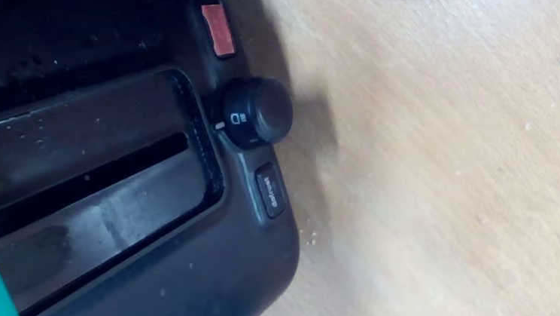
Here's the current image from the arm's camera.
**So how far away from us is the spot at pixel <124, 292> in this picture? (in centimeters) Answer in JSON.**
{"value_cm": 23}

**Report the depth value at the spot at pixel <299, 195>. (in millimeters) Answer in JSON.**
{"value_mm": 377}

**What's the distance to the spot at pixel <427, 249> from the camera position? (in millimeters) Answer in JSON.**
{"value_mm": 332}

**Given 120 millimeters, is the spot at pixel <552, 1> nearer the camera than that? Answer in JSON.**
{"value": false}

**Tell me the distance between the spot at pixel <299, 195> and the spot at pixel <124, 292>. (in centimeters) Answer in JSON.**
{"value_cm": 17}

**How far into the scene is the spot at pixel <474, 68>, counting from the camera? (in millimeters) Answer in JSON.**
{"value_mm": 289}

